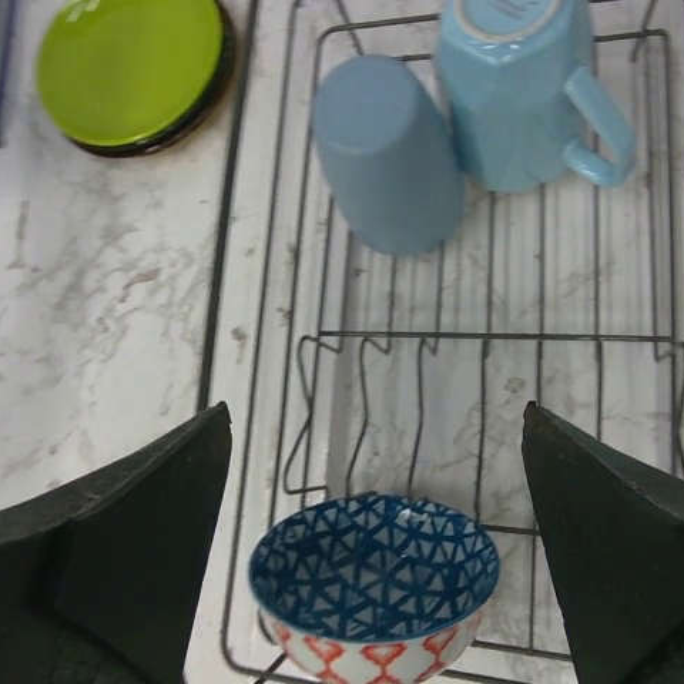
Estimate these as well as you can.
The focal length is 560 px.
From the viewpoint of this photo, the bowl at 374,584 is 0.303 m away.
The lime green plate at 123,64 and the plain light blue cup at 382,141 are 0.299 m apart.
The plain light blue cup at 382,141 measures 0.063 m across.
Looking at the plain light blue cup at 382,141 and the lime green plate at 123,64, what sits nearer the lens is the plain light blue cup.
